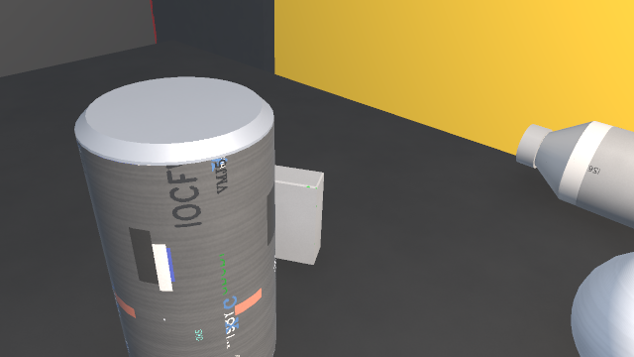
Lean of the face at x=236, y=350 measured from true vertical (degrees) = 0
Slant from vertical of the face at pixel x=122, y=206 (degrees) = 0
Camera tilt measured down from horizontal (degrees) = 31
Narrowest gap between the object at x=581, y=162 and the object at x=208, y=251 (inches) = 8
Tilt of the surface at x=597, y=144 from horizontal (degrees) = 37
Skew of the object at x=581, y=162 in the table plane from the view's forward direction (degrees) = 48
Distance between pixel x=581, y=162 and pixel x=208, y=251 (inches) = 10
